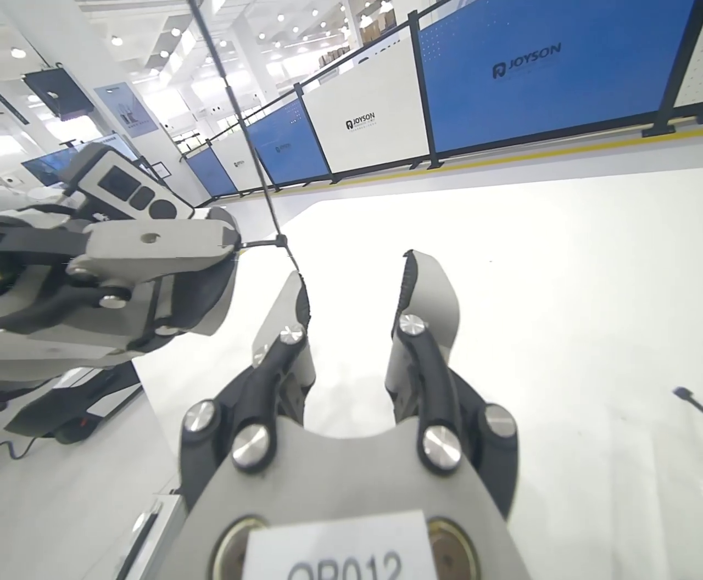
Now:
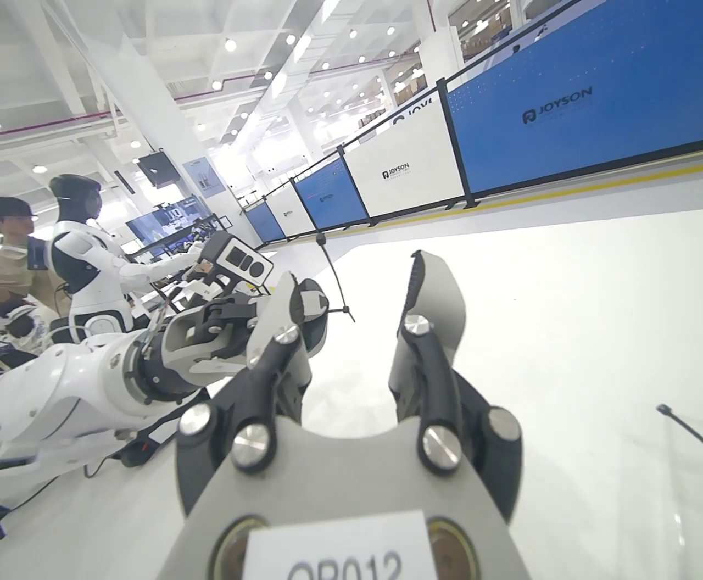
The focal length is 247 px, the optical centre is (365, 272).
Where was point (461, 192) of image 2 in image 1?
[426, 151]
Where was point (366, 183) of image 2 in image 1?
[328, 133]
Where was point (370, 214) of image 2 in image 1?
[332, 170]
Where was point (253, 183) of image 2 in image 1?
[194, 123]
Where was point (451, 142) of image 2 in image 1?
[421, 92]
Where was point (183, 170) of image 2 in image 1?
[97, 98]
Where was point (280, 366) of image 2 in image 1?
on the gripper
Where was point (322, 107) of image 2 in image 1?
[275, 34]
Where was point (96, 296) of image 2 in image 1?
out of view
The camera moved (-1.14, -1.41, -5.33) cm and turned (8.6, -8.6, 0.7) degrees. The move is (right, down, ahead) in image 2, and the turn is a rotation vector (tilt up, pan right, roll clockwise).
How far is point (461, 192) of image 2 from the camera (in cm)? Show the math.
Match in image 1: (426, 151)
Lens distortion: small
Corrected for the turn = (426, 151) rotated by (-8.6, 8.6, -0.7) degrees = (461, 189)
Parallax in y = 189 − 192 = -3 px, too small to triangulate
Estimated depth ≈ 216.4 cm
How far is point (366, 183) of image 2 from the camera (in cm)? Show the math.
Match in image 1: (328, 133)
Lens distortion: small
Corrected for the turn = (328, 133) rotated by (-8.6, 8.6, -0.7) degrees = (365, 180)
Parallax in y = 180 − 183 = -3 px, too small to triangulate
Estimated depth ≈ 276.6 cm
